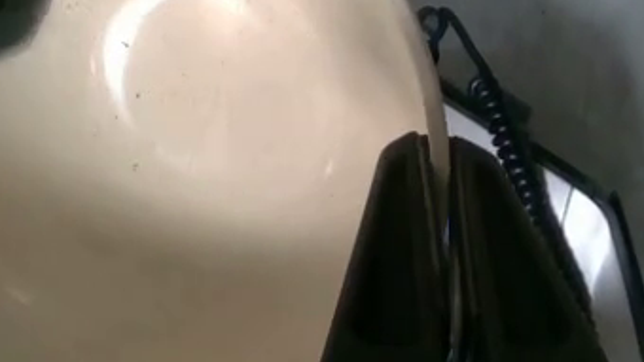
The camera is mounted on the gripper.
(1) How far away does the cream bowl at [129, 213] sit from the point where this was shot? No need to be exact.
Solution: 200 millimeters
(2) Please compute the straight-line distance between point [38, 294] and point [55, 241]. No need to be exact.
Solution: 16 millimeters
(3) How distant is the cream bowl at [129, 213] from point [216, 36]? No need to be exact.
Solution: 62 millimeters
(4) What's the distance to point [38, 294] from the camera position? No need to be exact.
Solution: 188 millimeters
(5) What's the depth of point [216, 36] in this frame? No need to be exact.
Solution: 181 millimeters
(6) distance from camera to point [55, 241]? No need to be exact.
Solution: 194 millimeters
